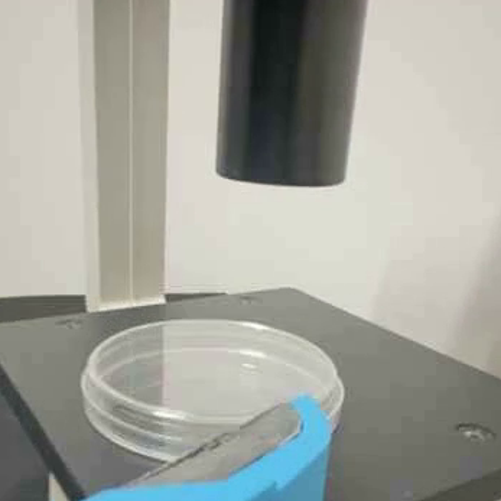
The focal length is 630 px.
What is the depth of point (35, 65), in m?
0.87
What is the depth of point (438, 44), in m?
0.62
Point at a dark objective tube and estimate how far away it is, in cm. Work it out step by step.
Position in the image: (290, 45)
Edges: (221, 85), (354, 91)
Size in pixels = sqrt((354 - 221)^2 + (91 - 85)^2) = 133 px
True size: about 4.2 cm
Depth = focal length * true size / size in pixels = 630 * 4.2 / 133 = 19.9 cm
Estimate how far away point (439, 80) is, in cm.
61.9
